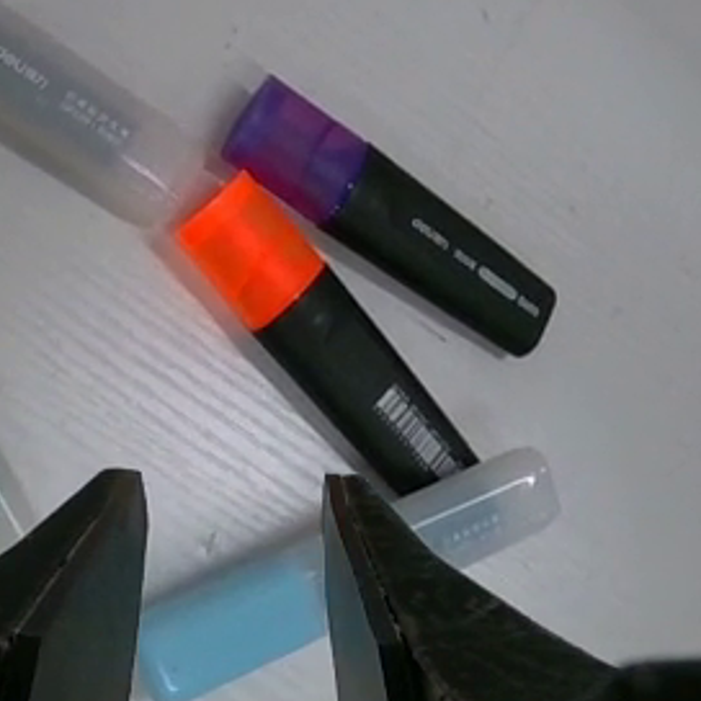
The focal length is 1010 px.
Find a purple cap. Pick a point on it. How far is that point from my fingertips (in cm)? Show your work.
Where the fingertips would meet: pixel (230, 493), depth ≈ 14.9 cm
Purple cap: pixel (295, 145), depth ≈ 25.5 cm
Ahead = object depth - fingertip depth = 25.5 - 14.9 = 10.6 cm
Right of the fingertips ≈ 1.2 cm
Down from the fingertips ≈ -7.6 cm
Distance = √(ahead² + right² + down²) = √(10.6² + 1.2² + (-7.6)²) = 13.1 cm
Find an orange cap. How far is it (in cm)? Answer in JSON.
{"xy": [253, 253], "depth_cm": 24.7}
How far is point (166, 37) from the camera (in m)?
0.26
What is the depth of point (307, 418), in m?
0.27
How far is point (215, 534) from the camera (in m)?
0.26
